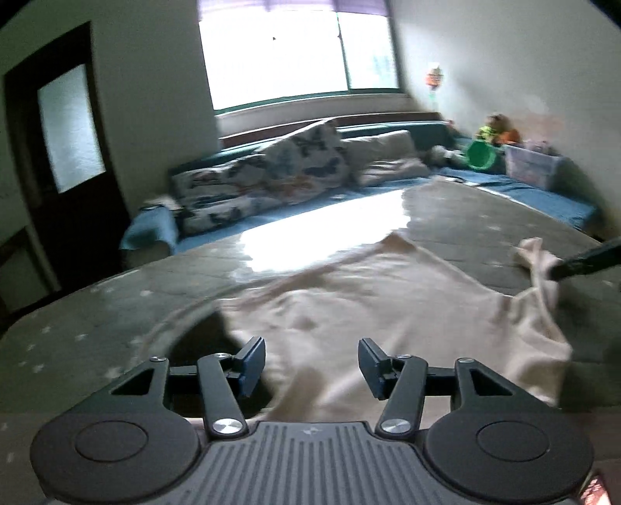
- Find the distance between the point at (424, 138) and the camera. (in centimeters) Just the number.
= 211.4
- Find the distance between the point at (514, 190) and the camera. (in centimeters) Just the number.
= 142.5
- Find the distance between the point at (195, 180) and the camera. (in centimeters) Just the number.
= 162.8
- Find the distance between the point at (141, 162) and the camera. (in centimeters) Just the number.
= 163.6
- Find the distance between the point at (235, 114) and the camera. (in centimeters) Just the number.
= 222.2
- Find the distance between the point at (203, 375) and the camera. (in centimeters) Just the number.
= 9.0
